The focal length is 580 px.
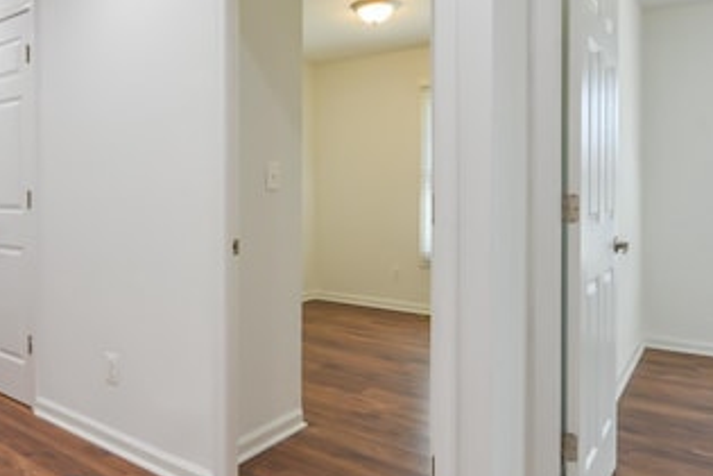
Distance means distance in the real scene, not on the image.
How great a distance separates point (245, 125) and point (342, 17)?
269 centimetres

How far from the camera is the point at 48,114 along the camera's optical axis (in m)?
2.73

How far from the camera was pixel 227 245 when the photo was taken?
2.21 m

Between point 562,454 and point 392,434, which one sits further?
point 392,434

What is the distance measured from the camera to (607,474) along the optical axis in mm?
2688

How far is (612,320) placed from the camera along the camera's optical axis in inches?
106

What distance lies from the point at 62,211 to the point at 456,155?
2009mm

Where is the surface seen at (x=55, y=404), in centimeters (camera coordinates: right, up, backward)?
(-155, -86, -282)

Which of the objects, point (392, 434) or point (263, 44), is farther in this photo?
point (392, 434)

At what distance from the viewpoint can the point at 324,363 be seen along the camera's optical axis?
13.9ft

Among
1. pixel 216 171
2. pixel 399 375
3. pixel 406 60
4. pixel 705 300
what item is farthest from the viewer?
pixel 406 60

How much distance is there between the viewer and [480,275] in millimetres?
1735

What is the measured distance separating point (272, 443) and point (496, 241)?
165cm

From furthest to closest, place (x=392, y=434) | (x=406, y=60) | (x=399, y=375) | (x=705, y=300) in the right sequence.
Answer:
(x=406, y=60) → (x=705, y=300) → (x=399, y=375) → (x=392, y=434)

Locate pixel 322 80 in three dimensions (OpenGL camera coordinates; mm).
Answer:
(-422, 1768, -6431)

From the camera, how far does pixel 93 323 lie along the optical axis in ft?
8.66

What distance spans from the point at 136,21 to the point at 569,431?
229 cm

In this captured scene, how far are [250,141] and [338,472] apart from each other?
149 centimetres

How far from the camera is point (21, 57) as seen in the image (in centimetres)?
282

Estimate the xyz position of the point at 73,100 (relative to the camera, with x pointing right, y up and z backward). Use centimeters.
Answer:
(-140, 68, -261)

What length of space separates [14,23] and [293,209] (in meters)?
1.88

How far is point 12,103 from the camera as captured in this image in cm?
290

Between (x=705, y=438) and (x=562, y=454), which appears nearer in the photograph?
(x=562, y=454)
